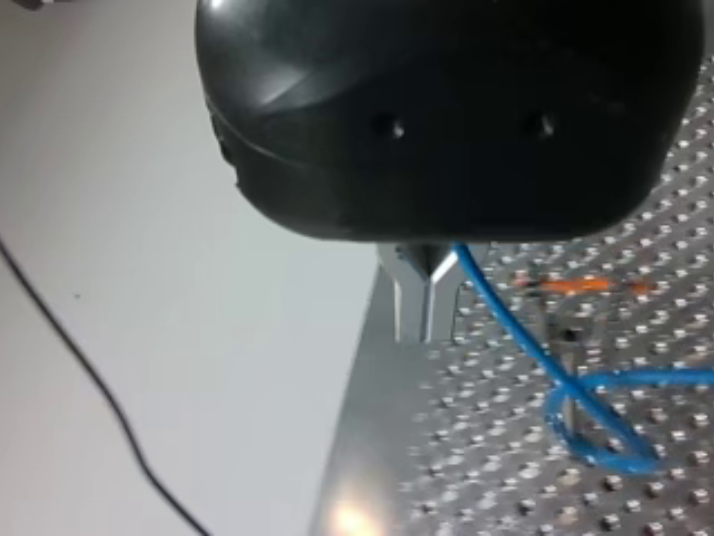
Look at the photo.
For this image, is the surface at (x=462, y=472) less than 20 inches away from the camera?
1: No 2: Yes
2
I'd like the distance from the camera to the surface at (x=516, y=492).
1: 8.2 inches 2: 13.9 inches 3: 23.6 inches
2
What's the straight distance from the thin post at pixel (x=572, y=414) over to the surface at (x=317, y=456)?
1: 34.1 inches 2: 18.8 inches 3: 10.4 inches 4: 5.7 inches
4
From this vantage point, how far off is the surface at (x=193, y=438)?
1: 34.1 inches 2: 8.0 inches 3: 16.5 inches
3
